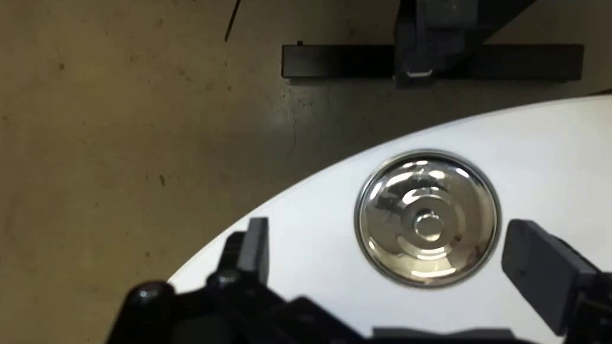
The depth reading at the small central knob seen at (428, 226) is 0.278 metres.
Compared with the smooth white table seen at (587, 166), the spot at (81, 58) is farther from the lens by 0.845 metres.
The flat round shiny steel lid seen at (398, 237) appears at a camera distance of 0.284 metres.
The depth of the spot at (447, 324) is 0.290 metres.
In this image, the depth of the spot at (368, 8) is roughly 1.016 metres.
